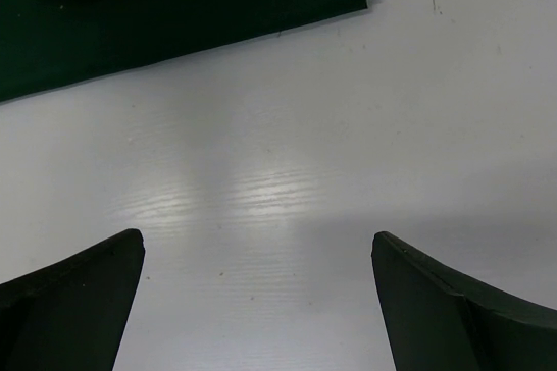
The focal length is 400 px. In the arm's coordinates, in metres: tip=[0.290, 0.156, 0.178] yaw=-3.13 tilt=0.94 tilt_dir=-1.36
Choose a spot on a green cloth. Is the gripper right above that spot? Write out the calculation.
Green cloth: pixel (167, 3)
Going straight down, the gripper lands at: (321, 222)
Error right in the image ≈ -0.123 m
Error up in the image ≈ 0.178 m
Image right, in the arm's axes = (cos(yaw), sin(yaw)) = (cos(-3.13), sin(-3.13)) = (-1.000, -0.012)
Image up, in the arm's axes = (-sin(yaw), cos(yaw)) = (0.012, -1.000)
Move = error right × image right + error up × image up = -0.123 × (-1.000, -0.012) + 0.178 × (0.012, -1.000) = (0.125, -0.177) m
Target = tip + move = (0.290, 0.156) + (0.125, -0.177) = (0.415, -0.021) m
Length of the move = √(0.125² + (-0.177)²) = 0.217 m
Lined up (within 0.02 m)? 0.217 ≥ 0.02, so no
